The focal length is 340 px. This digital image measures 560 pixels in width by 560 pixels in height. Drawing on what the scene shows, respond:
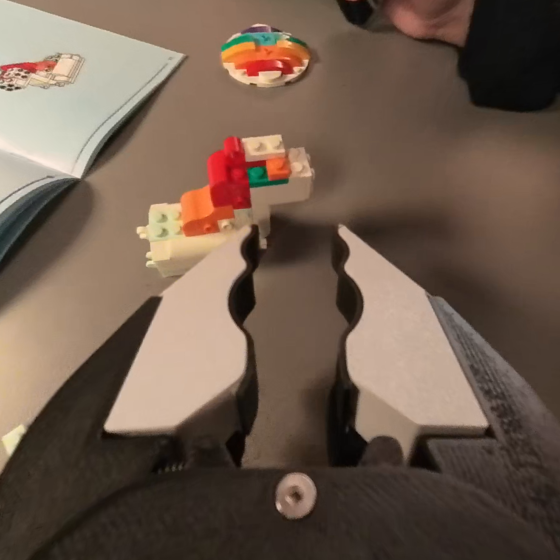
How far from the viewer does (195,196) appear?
0.157 meters

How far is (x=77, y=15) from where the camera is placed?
10.46 inches

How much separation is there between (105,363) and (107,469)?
0.081 feet

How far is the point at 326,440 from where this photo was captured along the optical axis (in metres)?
0.151

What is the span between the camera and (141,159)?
0.693 ft

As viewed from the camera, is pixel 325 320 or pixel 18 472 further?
pixel 325 320

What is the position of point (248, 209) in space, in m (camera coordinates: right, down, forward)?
(-0.014, -0.033, 0.159)

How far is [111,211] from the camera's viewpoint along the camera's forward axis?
0.642 ft

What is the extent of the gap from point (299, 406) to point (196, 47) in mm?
263

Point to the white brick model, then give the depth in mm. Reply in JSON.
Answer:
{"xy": [227, 204], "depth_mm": 145}

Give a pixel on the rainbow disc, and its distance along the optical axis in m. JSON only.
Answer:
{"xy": [266, 58], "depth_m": 0.239}

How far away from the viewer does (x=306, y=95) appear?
0.782ft

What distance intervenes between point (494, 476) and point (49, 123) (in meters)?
0.269

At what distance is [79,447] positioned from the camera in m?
0.064

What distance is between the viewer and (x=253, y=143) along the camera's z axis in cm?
13.8

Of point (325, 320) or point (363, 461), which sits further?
point (325, 320)

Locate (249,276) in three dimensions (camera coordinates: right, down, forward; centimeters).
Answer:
(-0.9, -0.1, 10.3)

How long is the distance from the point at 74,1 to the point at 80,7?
0.46 inches
